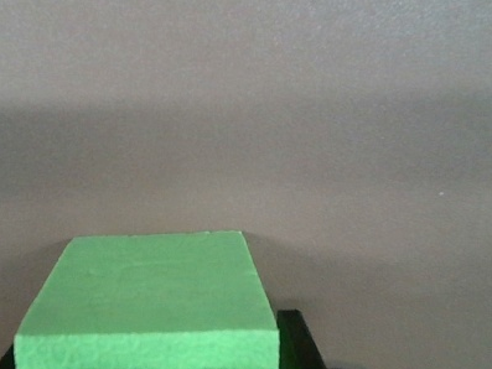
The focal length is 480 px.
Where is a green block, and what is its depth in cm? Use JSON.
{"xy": [149, 339], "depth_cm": 10.7}
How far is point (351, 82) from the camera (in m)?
0.16
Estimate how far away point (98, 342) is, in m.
0.11
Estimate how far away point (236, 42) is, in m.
0.15
